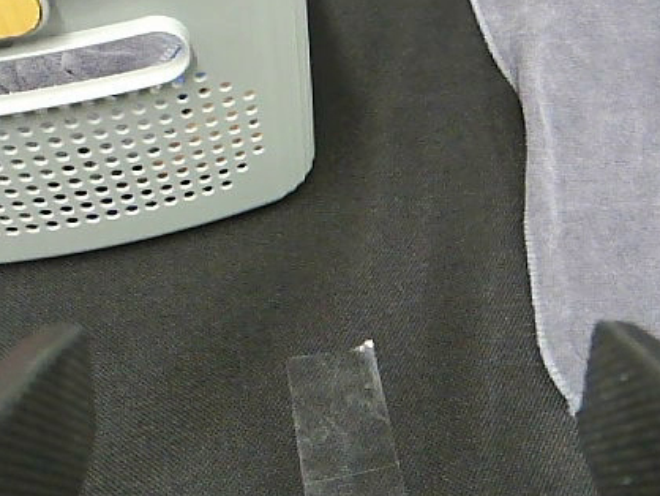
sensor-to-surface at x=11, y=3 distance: 28.4 centimetres
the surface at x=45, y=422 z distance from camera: 10.4 centimetres
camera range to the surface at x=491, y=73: 50.0 centimetres
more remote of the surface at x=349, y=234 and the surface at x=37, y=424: the surface at x=349, y=234
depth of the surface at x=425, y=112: 48.4 centimetres
